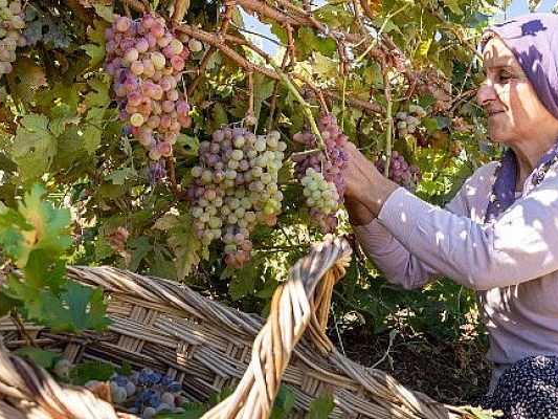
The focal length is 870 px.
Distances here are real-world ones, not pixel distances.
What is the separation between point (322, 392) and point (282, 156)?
0.47m

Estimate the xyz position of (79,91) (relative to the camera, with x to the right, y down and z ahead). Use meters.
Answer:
(-0.42, -0.25, 1.84)

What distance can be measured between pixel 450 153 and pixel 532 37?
0.62 meters

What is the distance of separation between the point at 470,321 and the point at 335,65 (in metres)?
1.85

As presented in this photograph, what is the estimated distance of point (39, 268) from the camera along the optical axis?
39.2 inches

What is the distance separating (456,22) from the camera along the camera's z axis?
2505 mm

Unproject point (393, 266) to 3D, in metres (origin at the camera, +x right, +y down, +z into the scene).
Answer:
(0.29, 0.15, 2.23)

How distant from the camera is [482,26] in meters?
2.55

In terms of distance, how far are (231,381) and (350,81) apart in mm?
865

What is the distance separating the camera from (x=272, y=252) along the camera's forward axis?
230cm

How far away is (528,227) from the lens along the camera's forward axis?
1805mm

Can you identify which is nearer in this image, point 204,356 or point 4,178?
point 204,356

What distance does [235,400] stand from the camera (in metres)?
0.97

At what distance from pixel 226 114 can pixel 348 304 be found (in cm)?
76

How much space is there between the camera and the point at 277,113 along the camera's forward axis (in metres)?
2.05

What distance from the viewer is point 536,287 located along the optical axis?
1997 millimetres

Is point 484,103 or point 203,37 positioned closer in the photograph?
point 203,37

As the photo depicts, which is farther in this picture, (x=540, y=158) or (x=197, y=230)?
(x=540, y=158)

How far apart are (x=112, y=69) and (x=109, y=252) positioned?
517mm

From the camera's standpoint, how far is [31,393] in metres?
0.96

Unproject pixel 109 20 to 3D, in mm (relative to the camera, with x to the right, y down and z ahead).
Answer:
(-301, -335, 1553)
